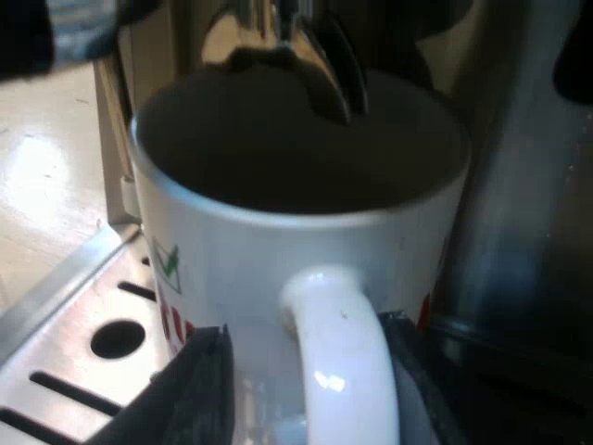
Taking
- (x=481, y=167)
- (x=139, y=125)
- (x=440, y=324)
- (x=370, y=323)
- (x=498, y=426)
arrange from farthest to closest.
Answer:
1. (x=440, y=324)
2. (x=481, y=167)
3. (x=139, y=125)
4. (x=370, y=323)
5. (x=498, y=426)

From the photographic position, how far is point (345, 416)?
9.6cm

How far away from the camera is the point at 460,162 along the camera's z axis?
13.2cm

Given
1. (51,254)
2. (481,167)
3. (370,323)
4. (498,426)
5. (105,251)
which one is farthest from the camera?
(51,254)

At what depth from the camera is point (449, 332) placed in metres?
0.213

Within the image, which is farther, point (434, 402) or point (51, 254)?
point (51, 254)

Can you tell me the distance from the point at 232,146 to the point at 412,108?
0.051 metres

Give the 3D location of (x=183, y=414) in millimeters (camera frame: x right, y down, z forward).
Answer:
(-19, 29, 92)

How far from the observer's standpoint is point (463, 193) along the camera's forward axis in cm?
17.9

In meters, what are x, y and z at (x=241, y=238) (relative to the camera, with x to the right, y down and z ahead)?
(-0.013, 0.001, 0.113)

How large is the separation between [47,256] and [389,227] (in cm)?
26.4

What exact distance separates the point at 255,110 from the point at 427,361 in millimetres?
90

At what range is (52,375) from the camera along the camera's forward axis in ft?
0.635

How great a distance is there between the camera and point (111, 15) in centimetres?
8.6

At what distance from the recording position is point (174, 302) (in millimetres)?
138

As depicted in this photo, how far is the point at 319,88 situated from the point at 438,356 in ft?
0.209

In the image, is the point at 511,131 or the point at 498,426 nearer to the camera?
the point at 498,426

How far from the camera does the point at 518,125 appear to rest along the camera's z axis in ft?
0.523

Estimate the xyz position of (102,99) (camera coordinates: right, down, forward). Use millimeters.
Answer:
(-77, -50, 216)

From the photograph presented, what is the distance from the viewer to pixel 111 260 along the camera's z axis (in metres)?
0.240

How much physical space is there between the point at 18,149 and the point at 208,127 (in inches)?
12.13

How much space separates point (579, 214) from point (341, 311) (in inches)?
3.86

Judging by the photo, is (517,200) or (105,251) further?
(105,251)
